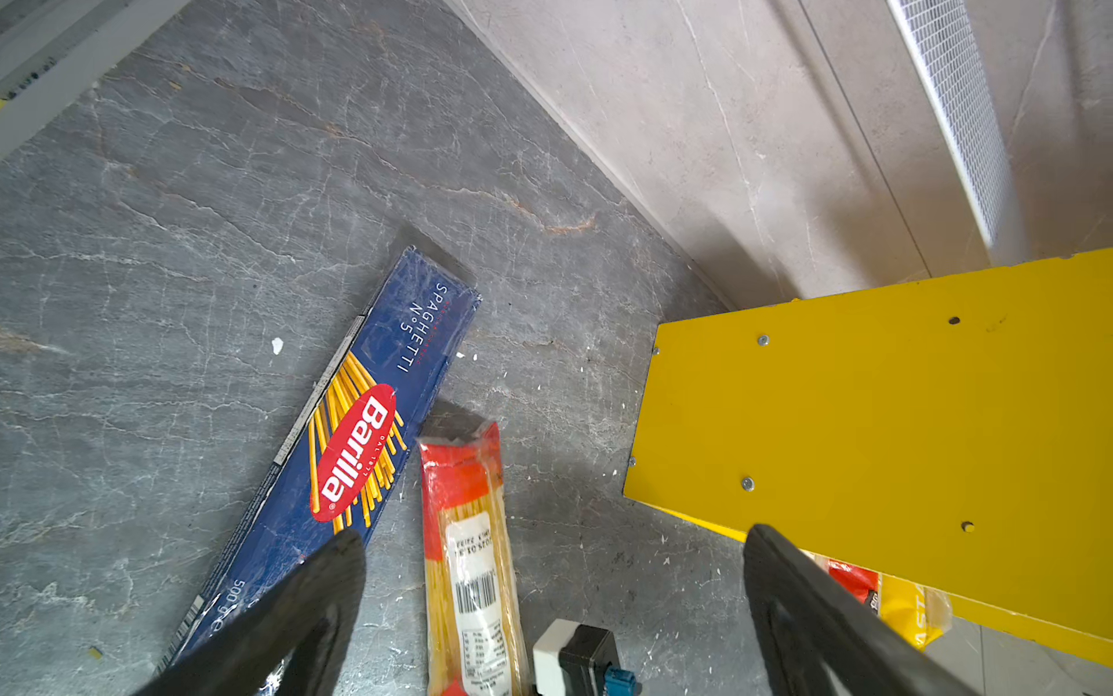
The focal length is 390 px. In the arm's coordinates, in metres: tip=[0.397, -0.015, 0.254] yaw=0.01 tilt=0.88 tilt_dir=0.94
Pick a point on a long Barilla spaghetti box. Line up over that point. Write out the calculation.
Long Barilla spaghetti box: at (342, 457)
Where the gripper would land: (369, 468)
Offset right in the image ≈ -0.017 m
Offset up in the image ≈ 0.007 m
Image right, in the arm's axes = (cos(yaw), sin(yaw)) = (cos(0.01), sin(0.01)) = (1.000, 0.010)
Image up, in the arm's axes = (-sin(yaw), cos(yaw)) = (-0.010, 1.000)
Move = offset right × image right + offset up × image up = -0.017 × (1.000, 0.010) + 0.007 × (-0.010, 1.000) = (-0.017, 0.007) m
New position = tip + move = (0.397, -0.015) + (-0.017, 0.007) = (0.380, -0.008) m
Length of the move = √((-0.017)² + 0.007²) = 0.018 m
Lined up before the move (within 0.02 m)? 0.018 < 0.02, so yes
